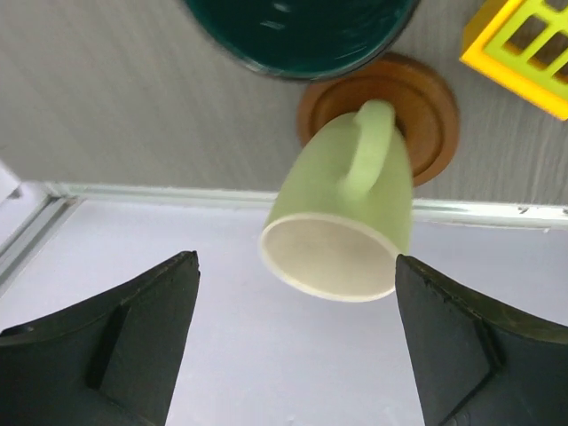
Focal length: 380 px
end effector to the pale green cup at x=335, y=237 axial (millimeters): 51
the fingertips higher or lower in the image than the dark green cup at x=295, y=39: lower
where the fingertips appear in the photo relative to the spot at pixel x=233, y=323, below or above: above
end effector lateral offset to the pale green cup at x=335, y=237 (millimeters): right by 21
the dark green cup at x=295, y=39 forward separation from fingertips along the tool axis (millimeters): 68
